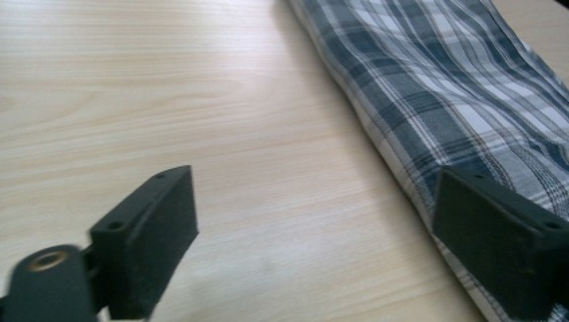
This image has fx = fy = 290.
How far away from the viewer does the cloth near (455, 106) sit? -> The camera is 0.196m from the cloth near (455, 106).
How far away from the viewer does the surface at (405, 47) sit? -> The camera is 0.254m from the surface at (405, 47).
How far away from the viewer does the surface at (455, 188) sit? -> The camera is 0.084m from the surface at (455, 188).
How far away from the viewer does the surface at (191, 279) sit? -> The camera is 0.137m from the surface at (191, 279).
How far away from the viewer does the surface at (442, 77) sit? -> The camera is 0.243m from the surface at (442, 77).
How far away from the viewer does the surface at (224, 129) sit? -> The camera is 0.189m from the surface at (224, 129).
